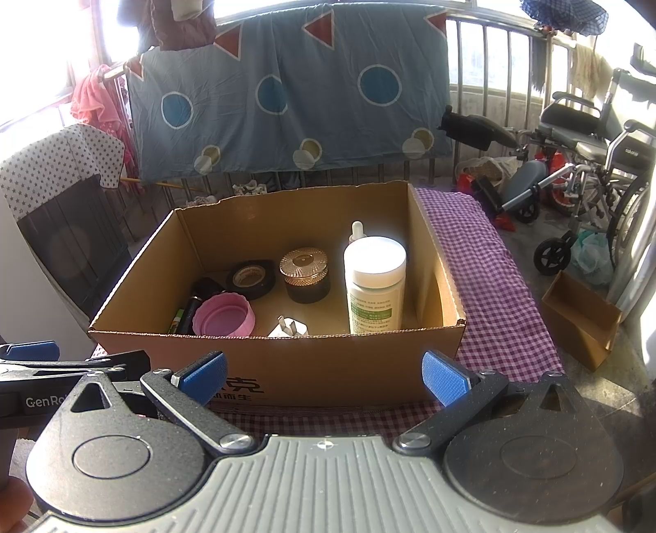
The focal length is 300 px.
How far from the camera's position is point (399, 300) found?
24.4 centimetres

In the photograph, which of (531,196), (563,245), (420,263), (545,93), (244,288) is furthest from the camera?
(545,93)

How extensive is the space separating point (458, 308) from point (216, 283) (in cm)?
29.4

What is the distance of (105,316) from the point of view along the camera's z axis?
22.1cm

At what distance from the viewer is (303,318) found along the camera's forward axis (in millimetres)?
331

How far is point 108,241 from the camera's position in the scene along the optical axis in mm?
1049

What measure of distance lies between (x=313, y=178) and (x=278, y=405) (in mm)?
1459

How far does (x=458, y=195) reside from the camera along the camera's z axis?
496mm

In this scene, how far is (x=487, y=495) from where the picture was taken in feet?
0.126

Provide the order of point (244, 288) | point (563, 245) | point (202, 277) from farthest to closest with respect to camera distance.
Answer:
point (563, 245)
point (202, 277)
point (244, 288)

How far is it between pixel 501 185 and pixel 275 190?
114.0 centimetres

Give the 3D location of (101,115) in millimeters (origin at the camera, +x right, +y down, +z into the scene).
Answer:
(-1215, -898, 1153)

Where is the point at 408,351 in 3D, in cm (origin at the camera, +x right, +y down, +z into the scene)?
(5.2, 4.5, 18.5)

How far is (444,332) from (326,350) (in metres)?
0.072

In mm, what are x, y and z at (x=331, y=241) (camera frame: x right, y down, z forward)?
(7, -47, 370)

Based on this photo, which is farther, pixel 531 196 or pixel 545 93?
pixel 545 93

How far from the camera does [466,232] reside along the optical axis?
0.404 m

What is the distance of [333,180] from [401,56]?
74.2cm

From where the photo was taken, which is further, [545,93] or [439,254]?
[545,93]

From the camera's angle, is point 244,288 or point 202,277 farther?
point 202,277

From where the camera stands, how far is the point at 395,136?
52.35 inches

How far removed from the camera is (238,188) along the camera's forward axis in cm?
143.9

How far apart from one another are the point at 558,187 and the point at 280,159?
141.2 centimetres
